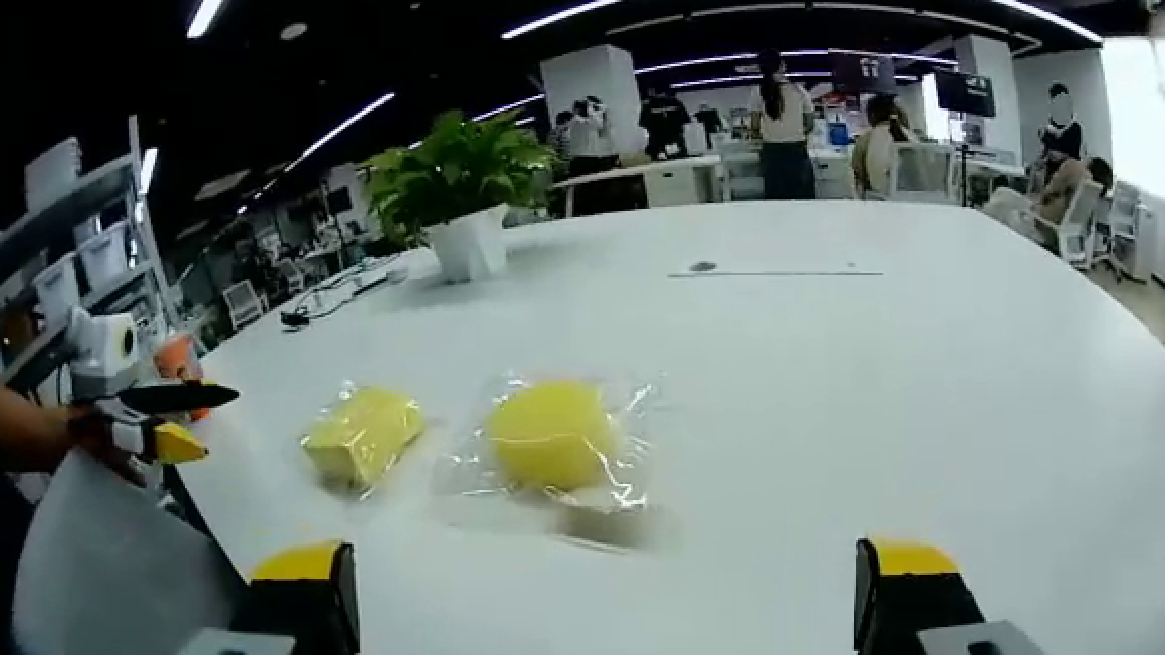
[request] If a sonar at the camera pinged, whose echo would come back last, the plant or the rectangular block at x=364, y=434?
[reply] the plant
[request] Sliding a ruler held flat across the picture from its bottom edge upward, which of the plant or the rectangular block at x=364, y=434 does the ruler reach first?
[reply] the rectangular block
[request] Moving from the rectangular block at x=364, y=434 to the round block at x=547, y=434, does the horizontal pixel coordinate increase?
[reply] yes
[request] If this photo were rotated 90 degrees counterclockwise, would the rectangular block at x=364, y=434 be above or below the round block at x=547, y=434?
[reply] below
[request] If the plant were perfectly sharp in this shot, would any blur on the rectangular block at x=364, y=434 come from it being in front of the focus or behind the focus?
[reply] in front of the focus
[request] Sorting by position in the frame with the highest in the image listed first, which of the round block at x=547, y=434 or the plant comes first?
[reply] the plant
